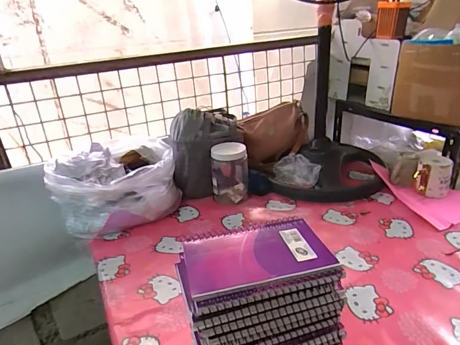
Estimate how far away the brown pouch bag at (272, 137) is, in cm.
114.8
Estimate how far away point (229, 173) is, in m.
0.98
